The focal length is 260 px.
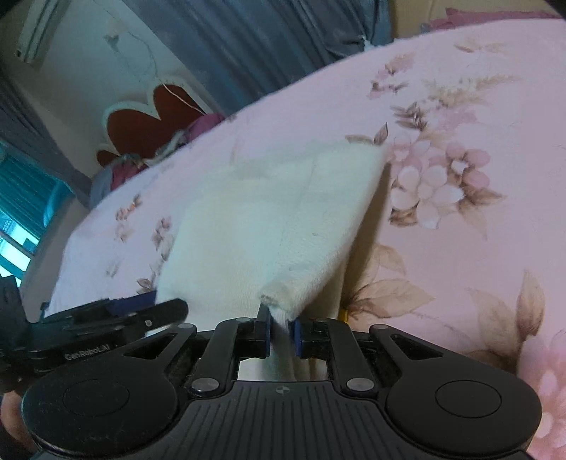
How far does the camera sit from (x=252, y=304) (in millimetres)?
155

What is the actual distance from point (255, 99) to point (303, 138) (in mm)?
1344

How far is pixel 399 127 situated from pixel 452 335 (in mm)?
192

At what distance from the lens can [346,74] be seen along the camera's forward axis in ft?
1.05

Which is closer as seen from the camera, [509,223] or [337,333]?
[337,333]

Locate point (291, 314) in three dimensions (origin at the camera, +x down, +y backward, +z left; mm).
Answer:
(33, -120, -4)

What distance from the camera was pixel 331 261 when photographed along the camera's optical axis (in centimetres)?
13.3

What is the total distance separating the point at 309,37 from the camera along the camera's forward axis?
1.03m

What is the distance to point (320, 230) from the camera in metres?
0.15

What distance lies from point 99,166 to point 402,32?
8.642 ft

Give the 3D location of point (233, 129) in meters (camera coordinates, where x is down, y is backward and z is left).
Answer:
(-0.201, -0.425, 0.087)

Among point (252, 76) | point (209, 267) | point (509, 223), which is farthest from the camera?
point (252, 76)

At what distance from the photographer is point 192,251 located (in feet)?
0.66

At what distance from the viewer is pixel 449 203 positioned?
15.6cm

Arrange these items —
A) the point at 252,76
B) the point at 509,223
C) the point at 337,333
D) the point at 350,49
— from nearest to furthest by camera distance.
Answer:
the point at 337,333 → the point at 509,223 → the point at 350,49 → the point at 252,76

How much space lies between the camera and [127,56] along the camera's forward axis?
120.2 cm

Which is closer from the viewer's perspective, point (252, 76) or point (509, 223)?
point (509, 223)

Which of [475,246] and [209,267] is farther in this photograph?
[209,267]

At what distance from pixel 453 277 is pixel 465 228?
3.6 cm

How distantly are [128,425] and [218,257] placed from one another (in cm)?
15.3

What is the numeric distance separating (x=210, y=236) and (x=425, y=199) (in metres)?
0.17

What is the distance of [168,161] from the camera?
0.54m

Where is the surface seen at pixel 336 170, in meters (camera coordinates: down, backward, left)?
(-0.052, -0.180, -0.038)
